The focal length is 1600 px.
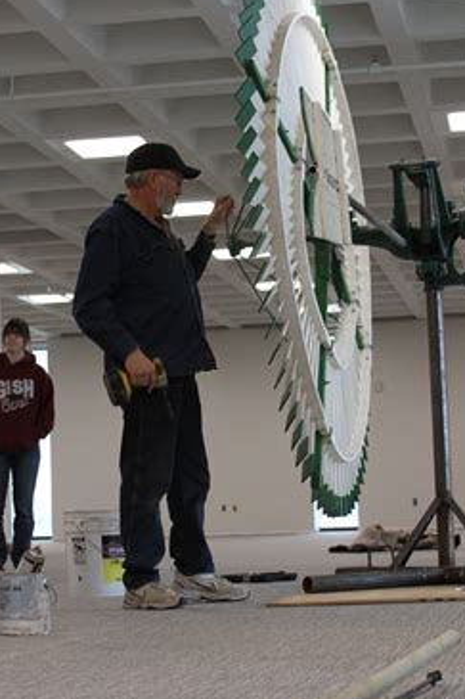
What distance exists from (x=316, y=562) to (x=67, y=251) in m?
8.13

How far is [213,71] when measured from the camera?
11.0 metres

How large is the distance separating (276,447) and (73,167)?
1121 centimetres

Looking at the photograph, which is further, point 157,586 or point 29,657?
point 157,586

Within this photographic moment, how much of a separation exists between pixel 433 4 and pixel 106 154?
3.85 meters

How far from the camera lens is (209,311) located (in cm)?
2255

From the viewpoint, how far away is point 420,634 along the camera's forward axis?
3.75m

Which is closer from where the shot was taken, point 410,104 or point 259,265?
point 259,265

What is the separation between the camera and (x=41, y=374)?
31.0 ft

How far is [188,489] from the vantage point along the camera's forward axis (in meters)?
5.38

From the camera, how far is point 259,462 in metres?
24.1

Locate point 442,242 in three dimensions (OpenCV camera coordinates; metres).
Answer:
(0.78, -0.40, 5.96)

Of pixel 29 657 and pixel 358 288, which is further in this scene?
pixel 358 288

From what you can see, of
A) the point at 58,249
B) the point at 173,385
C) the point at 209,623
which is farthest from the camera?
the point at 58,249

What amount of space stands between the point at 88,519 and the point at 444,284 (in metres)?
1.65

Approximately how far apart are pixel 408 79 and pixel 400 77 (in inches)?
3.0

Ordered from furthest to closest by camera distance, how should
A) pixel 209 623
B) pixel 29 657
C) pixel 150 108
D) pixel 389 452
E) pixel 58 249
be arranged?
1. pixel 389 452
2. pixel 58 249
3. pixel 150 108
4. pixel 209 623
5. pixel 29 657

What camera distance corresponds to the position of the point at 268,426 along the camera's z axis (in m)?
24.2

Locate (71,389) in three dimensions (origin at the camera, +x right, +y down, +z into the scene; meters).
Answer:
(-2.53, 0.63, 25.05)

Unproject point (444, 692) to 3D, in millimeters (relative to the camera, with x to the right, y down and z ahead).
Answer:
(346, 558, 2603)

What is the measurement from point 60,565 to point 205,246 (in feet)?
20.3

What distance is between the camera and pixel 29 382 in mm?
9300

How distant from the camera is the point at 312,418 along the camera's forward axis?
13.6ft
